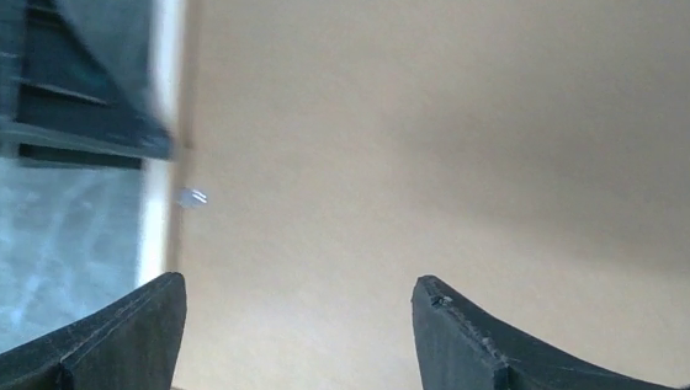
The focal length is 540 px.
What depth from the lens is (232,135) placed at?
291mm

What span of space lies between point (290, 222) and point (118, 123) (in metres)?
0.100

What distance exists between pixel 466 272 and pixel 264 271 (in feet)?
0.351

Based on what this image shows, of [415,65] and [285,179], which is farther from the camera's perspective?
[285,179]

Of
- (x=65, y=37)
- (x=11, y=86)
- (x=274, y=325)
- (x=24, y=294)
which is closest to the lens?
(x=11, y=86)

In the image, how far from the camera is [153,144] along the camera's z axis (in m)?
0.275

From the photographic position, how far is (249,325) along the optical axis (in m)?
0.293

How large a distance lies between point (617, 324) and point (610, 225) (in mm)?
43

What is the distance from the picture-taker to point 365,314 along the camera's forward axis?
27.3 centimetres

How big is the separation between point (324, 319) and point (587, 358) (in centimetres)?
12.6

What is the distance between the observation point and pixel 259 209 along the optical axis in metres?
0.289

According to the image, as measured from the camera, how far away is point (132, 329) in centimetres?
10.5

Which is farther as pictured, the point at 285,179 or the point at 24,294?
the point at 24,294

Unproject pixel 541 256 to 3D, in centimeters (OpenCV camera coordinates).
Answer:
(8.9, 2.8, 24.6)

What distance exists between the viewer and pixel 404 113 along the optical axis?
26.4cm

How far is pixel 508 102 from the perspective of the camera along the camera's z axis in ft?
0.816

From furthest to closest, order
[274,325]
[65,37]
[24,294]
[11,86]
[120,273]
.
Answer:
[24,294] → [120,273] → [274,325] → [65,37] → [11,86]

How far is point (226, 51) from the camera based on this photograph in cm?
29.1

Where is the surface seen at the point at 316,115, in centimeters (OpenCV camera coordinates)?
(-1.5, -4.1, 27.7)

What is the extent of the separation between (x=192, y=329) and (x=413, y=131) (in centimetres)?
16.9

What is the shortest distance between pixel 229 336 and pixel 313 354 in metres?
0.051

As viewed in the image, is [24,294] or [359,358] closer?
[359,358]

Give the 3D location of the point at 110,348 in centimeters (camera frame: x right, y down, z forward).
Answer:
(-4.3, 2.8, 9.4)
